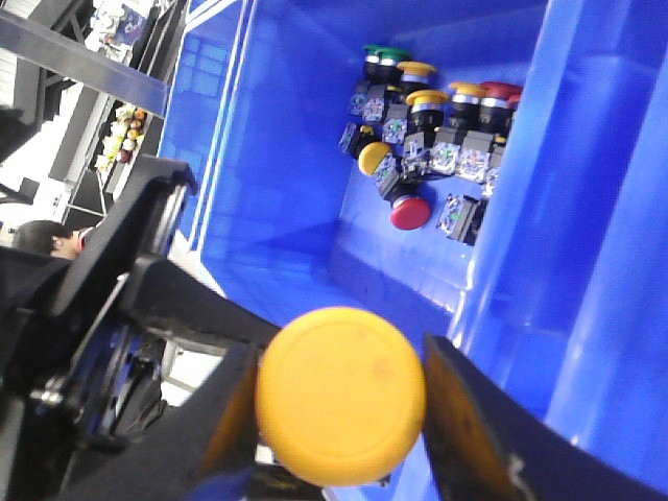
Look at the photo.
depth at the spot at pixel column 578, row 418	5.5 inches
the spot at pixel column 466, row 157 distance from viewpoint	14.7 inches
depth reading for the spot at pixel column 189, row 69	33.8 inches
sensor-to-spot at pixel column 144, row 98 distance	34.8 inches
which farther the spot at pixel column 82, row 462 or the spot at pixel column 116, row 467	the spot at pixel column 82, row 462
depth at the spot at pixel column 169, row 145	33.8 inches
